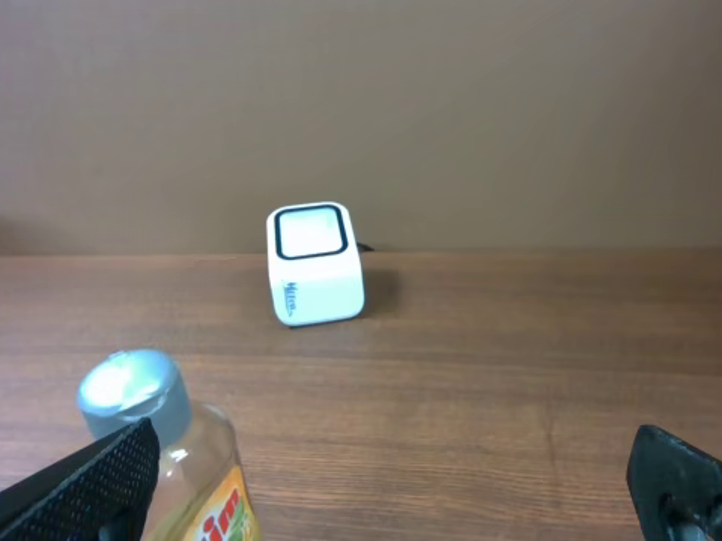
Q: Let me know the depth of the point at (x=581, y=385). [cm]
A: around 37.5 centimetres
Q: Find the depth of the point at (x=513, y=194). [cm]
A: around 57.8 centimetres
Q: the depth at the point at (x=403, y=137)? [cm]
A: around 56.9 centimetres
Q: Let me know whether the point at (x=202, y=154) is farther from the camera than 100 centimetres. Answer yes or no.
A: no
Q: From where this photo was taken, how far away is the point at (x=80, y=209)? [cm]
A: around 69.6 centimetres
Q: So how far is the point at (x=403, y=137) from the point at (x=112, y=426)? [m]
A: around 0.478 metres
